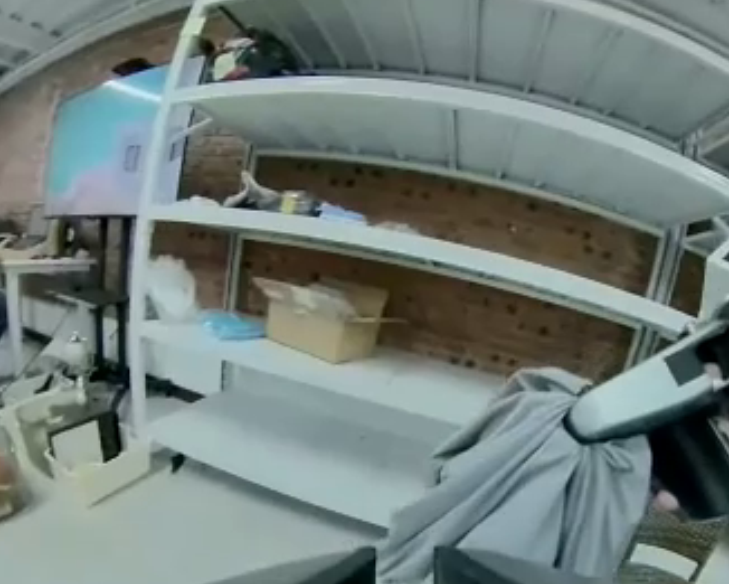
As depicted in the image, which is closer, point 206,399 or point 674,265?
point 674,265

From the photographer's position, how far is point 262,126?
1368 mm

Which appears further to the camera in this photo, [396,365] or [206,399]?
[206,399]

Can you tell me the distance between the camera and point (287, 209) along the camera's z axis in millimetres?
1127

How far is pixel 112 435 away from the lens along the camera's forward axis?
3.725ft

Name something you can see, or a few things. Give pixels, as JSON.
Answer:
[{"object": "grey garment", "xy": [526, 475]}]

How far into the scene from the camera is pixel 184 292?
1218 mm

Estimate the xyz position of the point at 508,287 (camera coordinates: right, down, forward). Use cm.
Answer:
(60.8, -3.8, 137.9)

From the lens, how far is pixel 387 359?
130.6 cm

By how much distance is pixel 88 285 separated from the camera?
5.651 ft

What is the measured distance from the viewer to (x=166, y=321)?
114.9cm

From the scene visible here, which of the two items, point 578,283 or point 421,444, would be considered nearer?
point 578,283

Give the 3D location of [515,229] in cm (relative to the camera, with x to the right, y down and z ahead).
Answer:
(65.2, -29.8, 143.4)

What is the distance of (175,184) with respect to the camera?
132.0cm

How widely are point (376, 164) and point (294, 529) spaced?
1580 mm

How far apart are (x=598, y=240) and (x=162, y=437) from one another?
79.42 inches

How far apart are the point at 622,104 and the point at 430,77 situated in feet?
2.667

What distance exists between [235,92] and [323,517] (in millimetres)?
1504
